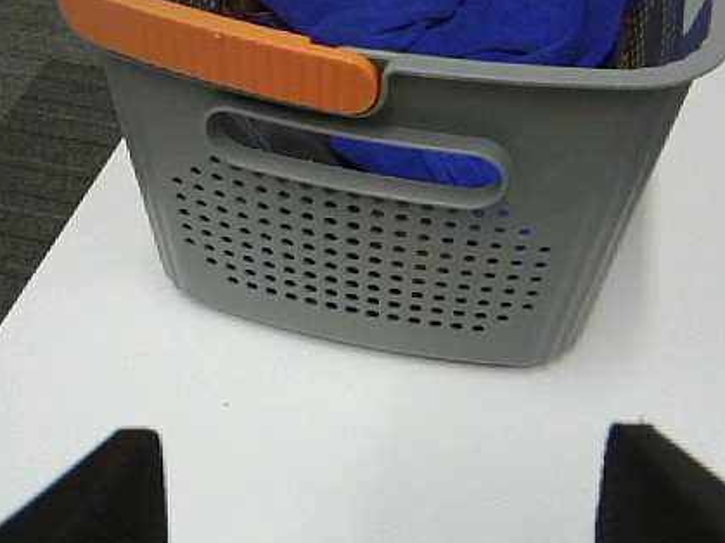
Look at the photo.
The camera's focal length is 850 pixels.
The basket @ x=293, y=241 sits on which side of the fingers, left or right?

Left, as far as I can tell.

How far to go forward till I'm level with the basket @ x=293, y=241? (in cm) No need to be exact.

The basket @ x=293, y=241 is 26 centimeters ahead.

